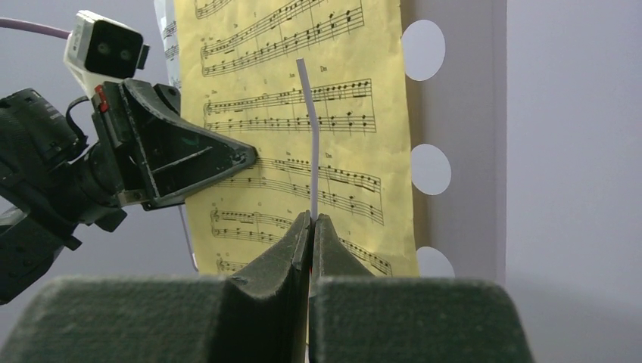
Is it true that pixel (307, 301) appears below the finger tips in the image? yes
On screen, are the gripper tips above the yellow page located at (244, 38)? no
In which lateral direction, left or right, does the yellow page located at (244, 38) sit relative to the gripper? left
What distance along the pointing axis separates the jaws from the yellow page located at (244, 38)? 5.3 inches
